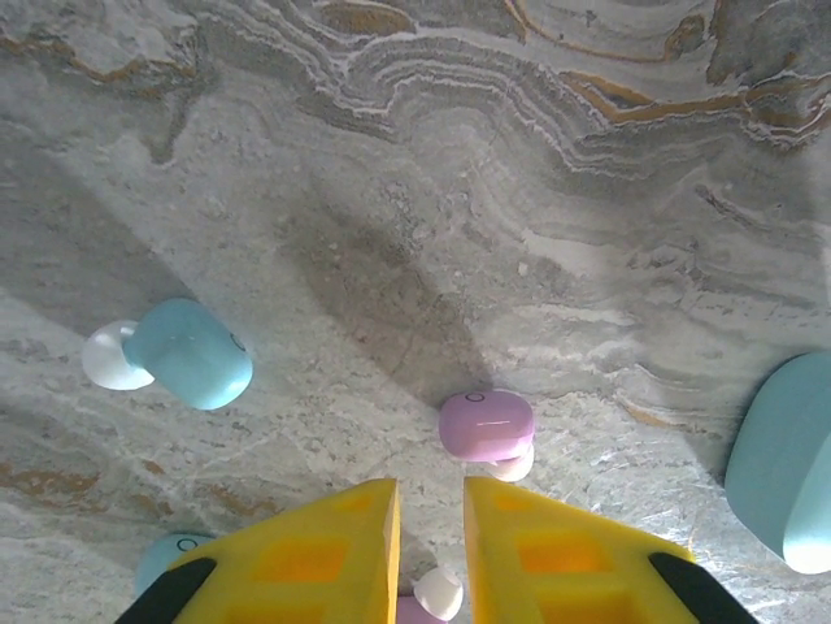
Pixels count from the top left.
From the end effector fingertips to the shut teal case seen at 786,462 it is 98mm.
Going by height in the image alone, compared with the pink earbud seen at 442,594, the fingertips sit higher.
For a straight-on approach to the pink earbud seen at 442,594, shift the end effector 4mm to the right and 54mm down.
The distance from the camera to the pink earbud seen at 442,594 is 134mm.
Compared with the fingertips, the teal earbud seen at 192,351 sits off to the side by 40mm to the left.
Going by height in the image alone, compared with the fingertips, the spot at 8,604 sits lower.
